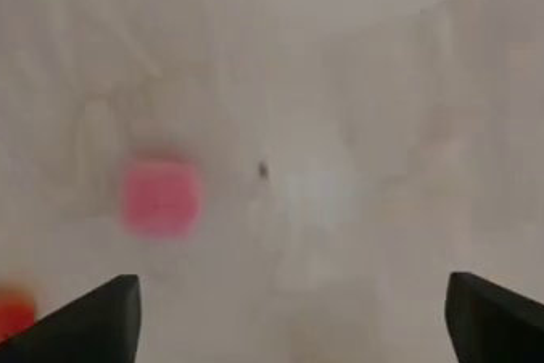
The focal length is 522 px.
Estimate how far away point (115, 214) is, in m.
0.215
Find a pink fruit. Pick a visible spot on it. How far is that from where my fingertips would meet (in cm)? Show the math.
Where the fingertips would meet: at (291, 294), depth ≈ 10.9 cm
Pink fruit: at (159, 196), depth ≈ 21.3 cm
Ahead = object depth − fingertip depth = 21.3 − 10.9 = 10.4 cm
Right of the fingertips ≈ -4.4 cm
Down from the fingertips ≈ -2.2 cm
Total distance = √(ahead² + right² + down²) = √(10.4² + (-4.4)² + (-2.2)²) = 11.5 cm
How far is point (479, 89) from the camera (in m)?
0.208
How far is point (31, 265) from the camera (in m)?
0.220
